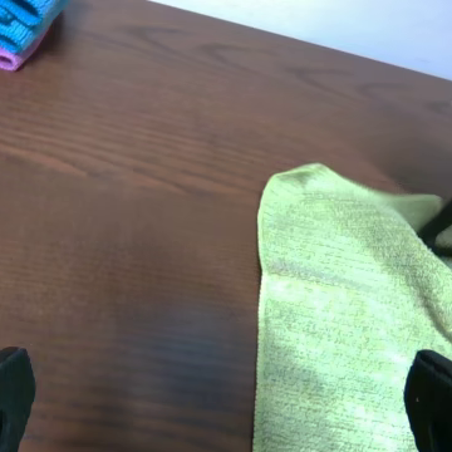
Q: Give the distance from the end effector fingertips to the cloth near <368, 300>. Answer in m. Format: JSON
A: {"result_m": 0.225}
